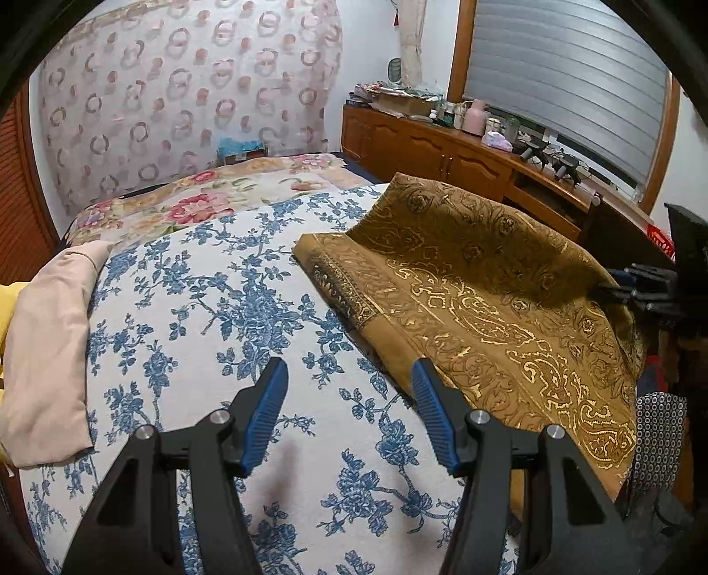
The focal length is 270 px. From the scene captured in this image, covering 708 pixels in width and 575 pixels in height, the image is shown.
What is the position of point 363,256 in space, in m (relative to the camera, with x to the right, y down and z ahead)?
(0.011, -0.037, 0.261)

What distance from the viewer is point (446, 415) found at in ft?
0.256

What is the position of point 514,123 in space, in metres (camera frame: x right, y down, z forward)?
(0.923, -0.968, 1.110)

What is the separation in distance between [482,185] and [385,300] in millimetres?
1263

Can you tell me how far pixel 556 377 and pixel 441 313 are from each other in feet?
0.346

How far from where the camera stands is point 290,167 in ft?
3.895

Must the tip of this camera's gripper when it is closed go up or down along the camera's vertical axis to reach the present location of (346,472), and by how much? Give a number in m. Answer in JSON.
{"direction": "down", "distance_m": 0.067}

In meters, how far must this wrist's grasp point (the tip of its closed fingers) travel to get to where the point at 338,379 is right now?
0.052

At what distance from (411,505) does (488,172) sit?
4.504 feet

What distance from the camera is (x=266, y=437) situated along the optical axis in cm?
8.1

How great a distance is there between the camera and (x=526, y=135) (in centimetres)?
112.4

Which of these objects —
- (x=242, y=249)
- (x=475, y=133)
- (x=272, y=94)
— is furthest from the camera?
(x=272, y=94)

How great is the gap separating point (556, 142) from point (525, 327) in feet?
5.362

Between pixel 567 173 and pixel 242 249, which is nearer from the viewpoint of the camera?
pixel 242 249

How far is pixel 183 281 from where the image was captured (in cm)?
23.1

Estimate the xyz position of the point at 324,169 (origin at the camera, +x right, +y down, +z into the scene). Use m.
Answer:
(-0.132, -0.607, 1.217)

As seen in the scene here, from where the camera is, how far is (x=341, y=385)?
0.174m

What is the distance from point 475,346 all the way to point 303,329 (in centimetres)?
12.8

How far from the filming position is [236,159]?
151.4 centimetres

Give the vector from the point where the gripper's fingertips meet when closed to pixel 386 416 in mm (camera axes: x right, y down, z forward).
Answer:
(22, 42, 29)

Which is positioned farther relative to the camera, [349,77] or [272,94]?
[349,77]

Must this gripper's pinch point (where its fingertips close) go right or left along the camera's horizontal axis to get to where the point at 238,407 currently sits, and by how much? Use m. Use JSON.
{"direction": "left", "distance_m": 0.038}

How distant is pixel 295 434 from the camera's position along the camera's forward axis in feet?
0.482

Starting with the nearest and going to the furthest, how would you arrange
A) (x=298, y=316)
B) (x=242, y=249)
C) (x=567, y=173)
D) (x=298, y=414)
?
1. (x=298, y=414)
2. (x=298, y=316)
3. (x=242, y=249)
4. (x=567, y=173)

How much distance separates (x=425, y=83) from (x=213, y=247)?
2101 millimetres

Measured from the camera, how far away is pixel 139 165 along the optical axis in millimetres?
1266

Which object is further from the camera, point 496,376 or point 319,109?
point 319,109
